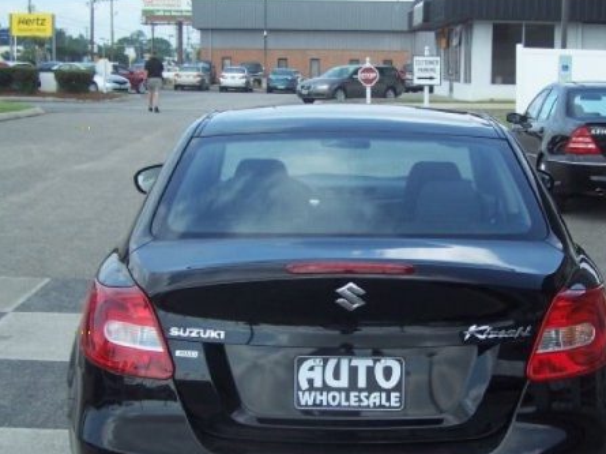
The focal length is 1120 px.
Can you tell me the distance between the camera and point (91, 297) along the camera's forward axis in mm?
3704

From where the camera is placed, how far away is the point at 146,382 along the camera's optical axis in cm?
334

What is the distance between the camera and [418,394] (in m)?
3.25

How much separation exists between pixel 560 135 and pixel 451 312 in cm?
938

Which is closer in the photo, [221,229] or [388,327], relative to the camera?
[388,327]

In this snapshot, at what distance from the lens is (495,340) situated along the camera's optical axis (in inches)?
129

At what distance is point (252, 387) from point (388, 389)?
40 cm

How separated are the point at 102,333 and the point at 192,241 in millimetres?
445

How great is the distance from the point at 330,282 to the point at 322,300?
0.06 metres

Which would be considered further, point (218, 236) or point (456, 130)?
point (456, 130)

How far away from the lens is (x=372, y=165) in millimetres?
4757

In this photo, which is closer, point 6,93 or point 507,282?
point 507,282

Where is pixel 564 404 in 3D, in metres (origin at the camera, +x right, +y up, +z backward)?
(0.79, -0.53, -3.32)

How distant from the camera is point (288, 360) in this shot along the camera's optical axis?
3257 millimetres

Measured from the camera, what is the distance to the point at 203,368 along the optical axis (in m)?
3.29

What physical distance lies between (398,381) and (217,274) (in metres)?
0.63

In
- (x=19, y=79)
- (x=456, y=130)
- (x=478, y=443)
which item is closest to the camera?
(x=478, y=443)

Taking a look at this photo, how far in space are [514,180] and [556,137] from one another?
27.5 ft

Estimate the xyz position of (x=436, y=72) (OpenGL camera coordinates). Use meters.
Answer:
(3.33, 3.84, -27.93)

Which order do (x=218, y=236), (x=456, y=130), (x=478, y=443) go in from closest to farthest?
(x=478, y=443) → (x=218, y=236) → (x=456, y=130)

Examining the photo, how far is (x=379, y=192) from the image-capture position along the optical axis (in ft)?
13.8

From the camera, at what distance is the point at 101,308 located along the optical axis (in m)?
3.56

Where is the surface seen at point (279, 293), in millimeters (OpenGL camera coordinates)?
(-68, -197, -3296)
